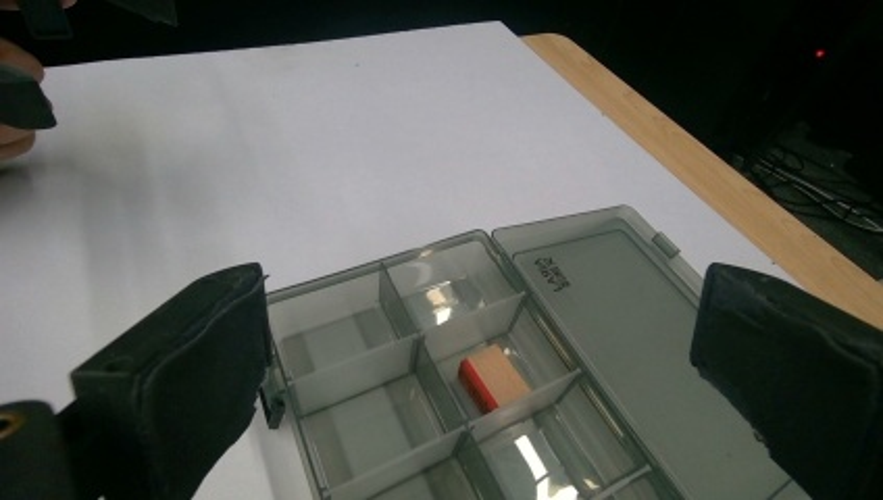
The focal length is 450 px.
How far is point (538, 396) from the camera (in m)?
0.21
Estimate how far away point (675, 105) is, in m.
1.43
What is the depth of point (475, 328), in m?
0.24
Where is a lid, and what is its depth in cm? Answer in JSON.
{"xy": [615, 286], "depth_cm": 29.7}
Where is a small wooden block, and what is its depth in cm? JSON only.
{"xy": [492, 380], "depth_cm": 23.3}
